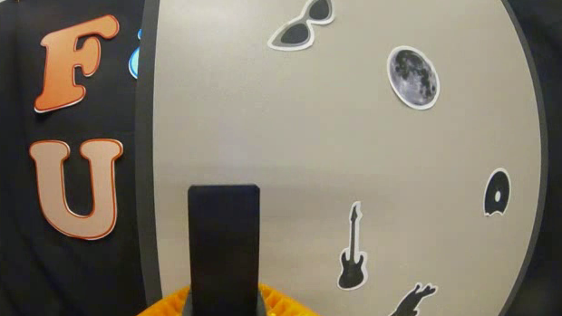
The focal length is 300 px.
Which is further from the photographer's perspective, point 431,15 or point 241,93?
point 431,15

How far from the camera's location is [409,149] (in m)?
0.179

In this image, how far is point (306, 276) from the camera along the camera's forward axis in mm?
166

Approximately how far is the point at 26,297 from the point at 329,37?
3.435ft

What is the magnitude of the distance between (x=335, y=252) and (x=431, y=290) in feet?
0.324

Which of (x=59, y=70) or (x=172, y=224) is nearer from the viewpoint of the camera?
(x=172, y=224)

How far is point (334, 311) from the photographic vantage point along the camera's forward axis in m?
0.170

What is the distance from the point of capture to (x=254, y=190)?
12.5cm

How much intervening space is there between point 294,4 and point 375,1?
0.063 meters

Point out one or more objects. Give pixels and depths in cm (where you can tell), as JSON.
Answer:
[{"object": "guitar", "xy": [353, 248], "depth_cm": 17.2}, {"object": "disc", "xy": [496, 192]}, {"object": "leaping animal", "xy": [408, 306], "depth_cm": 18.1}, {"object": "moon", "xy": [412, 77], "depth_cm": 18.0}]

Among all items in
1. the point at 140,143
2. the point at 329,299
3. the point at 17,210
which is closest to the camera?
the point at 140,143

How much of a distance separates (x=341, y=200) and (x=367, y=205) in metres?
0.018

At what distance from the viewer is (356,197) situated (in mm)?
172

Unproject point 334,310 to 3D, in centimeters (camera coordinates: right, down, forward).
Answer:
(4.0, 11.3, 17.0)

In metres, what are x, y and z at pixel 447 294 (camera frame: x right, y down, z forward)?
(0.141, 0.122, 0.188)

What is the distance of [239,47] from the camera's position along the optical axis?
6.32 inches

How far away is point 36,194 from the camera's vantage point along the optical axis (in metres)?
0.602

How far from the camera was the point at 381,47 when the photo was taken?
0.177m
